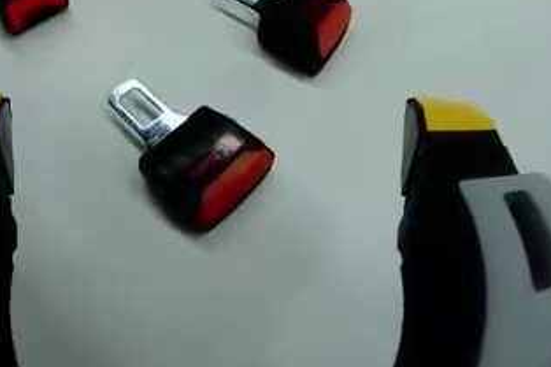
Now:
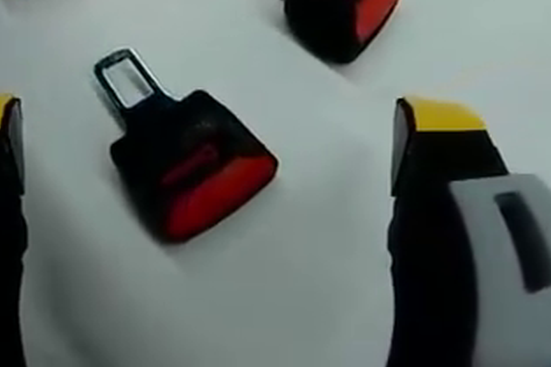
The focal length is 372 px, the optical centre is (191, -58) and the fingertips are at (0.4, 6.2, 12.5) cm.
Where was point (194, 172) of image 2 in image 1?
[211, 168]
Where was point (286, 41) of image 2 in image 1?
[261, 62]
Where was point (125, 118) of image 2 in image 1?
[142, 137]
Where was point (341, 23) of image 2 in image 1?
[307, 44]
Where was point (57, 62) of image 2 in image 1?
[69, 97]
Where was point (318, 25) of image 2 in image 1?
[288, 47]
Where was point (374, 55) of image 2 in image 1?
[334, 68]
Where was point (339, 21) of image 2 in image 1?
[305, 43]
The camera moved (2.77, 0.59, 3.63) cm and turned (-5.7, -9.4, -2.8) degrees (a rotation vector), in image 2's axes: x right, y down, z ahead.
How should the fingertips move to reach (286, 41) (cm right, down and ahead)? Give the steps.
Same point in image 1: (261, 62)
Lens distortion: small
Without the rotation = (261, 62) rotated by (5.7, 9.4, 2.8) degrees = (319, 31)
Shift in x = 319 − 286 = 33 px
Pixels from centre = 319 − 191 = 128 px
Depth = (focal length × move right − pixels from centre × move ahead) / shift = (372 × 2.77 − 128 × 3.63) / 33 = (1030.44 − 464.64) / 33 = 565.8 / 33 = 17.1 cm
Right of the camera ≈ 4.6 cm
Down from the camera ≈ 4.8 cm
Offset = (right, down, depth) − fingertips = (4.6, 4.8, 17.1) − (0.4, 6.2, 12.5) = (4.2, -1.4, 4.6) cm
Between the fingers? no
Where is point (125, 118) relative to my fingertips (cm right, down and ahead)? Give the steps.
Same point in image 1: (142, 137)
Lens distortion: significant, but it mostly cancels in the depth
Without the rotation = (142, 137) rotated by (5.7, 9.4, 2.8) degrees = (196, 89)
Shift in x = 196 − 125 = 71 px
Pixels from centre = 196 − 191 = 5 px
Depth = (focal length × move right − pixels from centre × move ahead) / shift = (372 × 2.77 − 5 × 3.63) / 71 = (1030.44 − 18.15) / 71 = 1012.29 / 71 = 14.3 cm
Right of the camera ≈ -2.8 cm
Down from the camera ≈ 7.5 cm
Offset = (right, down, depth) − fingertips = (-2.8, 7.5, 14.3) − (0.4, 6.2, 12.5) = (-3.2, 1.3, 1.8) cm
Between the fingers? no
